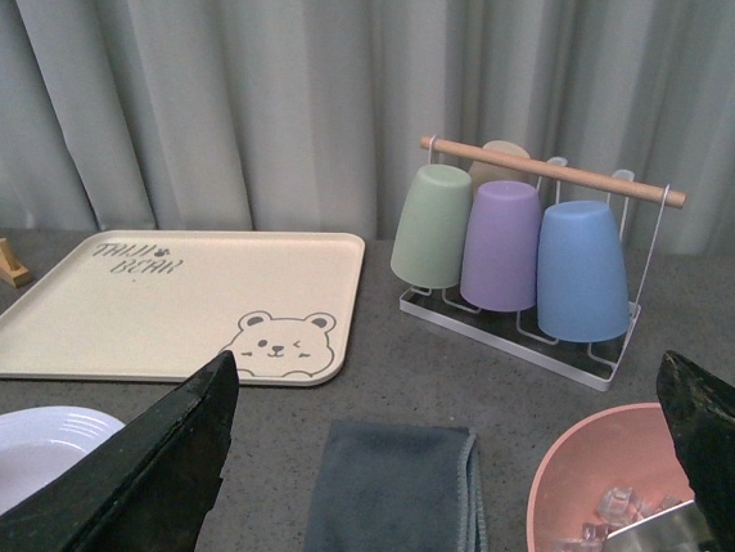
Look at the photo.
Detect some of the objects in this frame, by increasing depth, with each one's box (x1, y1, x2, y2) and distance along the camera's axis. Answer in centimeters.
clear ice cube: [582, 522, 612, 542]; 31.8 cm
clear ice cube: [596, 488, 639, 528]; 32.7 cm
dark gray cloth: [305, 421, 487, 552]; 37.6 cm
blue cup: [537, 201, 630, 342]; 42.3 cm
purple cup: [460, 180, 542, 311]; 45.3 cm
cup drying rack: [400, 136, 686, 391]; 48.5 cm
green cup: [391, 163, 472, 288]; 50.0 cm
beige cup: [469, 140, 531, 196]; 50.5 cm

